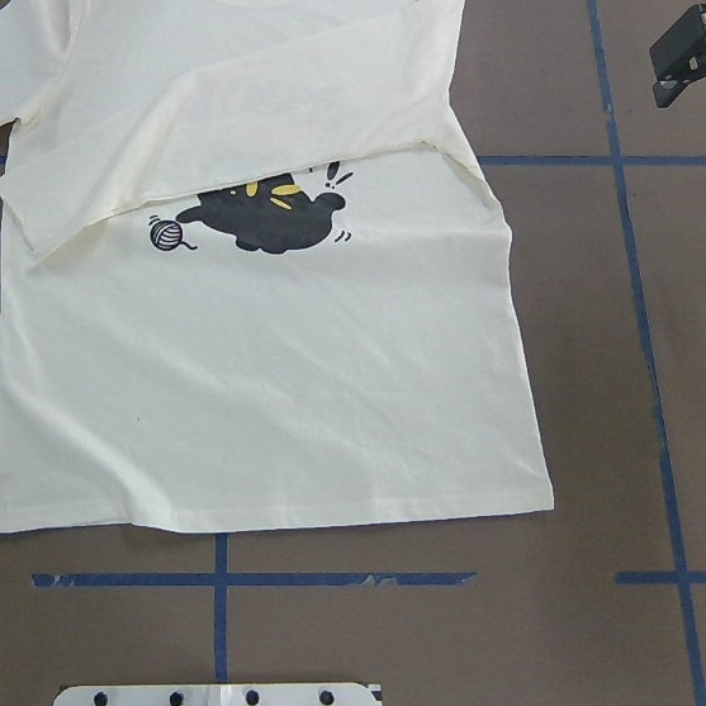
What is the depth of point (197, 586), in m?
0.756
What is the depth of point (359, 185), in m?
0.889
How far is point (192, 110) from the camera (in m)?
0.911
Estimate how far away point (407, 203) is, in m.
0.887
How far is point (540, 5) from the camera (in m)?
0.974
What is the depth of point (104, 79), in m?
0.929
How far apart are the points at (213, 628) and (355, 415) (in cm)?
21.9
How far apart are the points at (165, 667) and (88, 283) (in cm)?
34.7
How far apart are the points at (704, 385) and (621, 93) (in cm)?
31.5
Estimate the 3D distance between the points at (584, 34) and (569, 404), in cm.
40.7
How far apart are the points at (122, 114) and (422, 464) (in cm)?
45.5
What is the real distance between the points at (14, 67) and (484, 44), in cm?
50.0
